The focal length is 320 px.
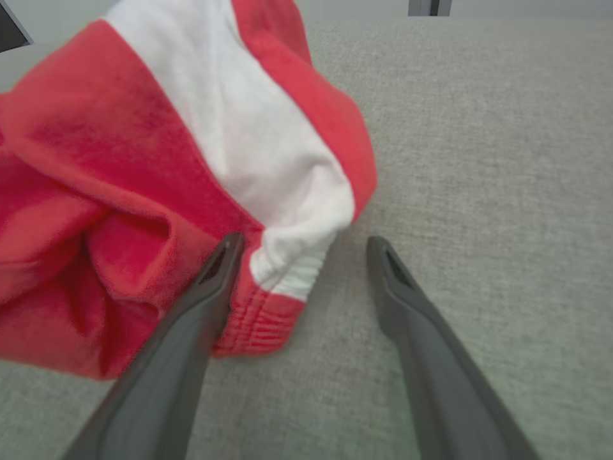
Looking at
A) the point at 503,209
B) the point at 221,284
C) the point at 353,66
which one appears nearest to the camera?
the point at 221,284

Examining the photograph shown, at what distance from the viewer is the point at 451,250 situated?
4.04 inches

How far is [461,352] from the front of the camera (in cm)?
6.6

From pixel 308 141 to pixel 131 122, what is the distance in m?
0.044

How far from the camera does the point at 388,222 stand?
0.370 feet

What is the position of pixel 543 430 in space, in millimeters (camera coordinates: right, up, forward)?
(57, -49, 72)

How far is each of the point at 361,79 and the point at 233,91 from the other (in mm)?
121

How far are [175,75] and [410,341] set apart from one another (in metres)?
0.087

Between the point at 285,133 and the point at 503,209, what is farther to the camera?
the point at 503,209

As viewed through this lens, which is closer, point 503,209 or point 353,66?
point 503,209

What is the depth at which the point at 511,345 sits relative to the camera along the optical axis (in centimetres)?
8.4

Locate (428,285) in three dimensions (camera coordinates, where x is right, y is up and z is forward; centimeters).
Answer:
(3.8, -1.7, 9.7)

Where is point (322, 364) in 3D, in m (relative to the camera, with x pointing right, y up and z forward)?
(0.004, -0.038, 0.089)

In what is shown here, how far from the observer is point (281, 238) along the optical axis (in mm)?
75

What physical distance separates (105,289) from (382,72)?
0.577 feet

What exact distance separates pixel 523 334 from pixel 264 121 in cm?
9.1

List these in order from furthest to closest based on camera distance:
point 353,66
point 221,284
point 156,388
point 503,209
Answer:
point 353,66
point 503,209
point 221,284
point 156,388

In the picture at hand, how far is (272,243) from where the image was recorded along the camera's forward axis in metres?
0.076

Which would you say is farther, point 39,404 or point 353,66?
point 353,66

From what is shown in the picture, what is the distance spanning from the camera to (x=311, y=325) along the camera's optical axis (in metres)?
0.095

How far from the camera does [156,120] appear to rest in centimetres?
7.9

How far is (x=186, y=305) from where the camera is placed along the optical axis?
0.075 metres
